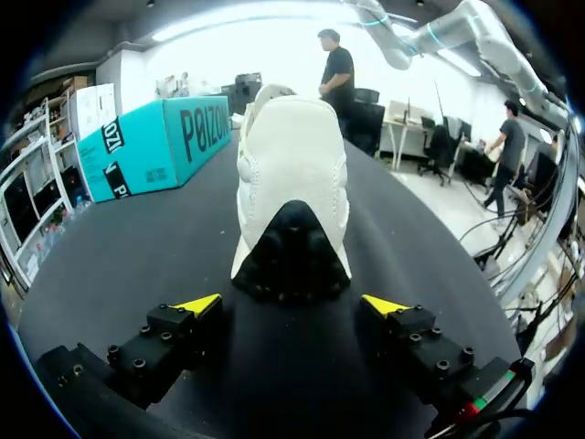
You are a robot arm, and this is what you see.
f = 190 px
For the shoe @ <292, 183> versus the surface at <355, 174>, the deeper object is the surface at <355, 174>.
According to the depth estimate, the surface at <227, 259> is 0.162 m from the camera.
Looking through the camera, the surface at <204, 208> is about 0.233 m away.
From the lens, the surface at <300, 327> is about 0.113 m away.
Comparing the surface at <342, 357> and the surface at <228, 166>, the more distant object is the surface at <228, 166>.
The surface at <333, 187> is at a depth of 0.106 m.
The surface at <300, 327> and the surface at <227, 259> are 0.088 m apart.
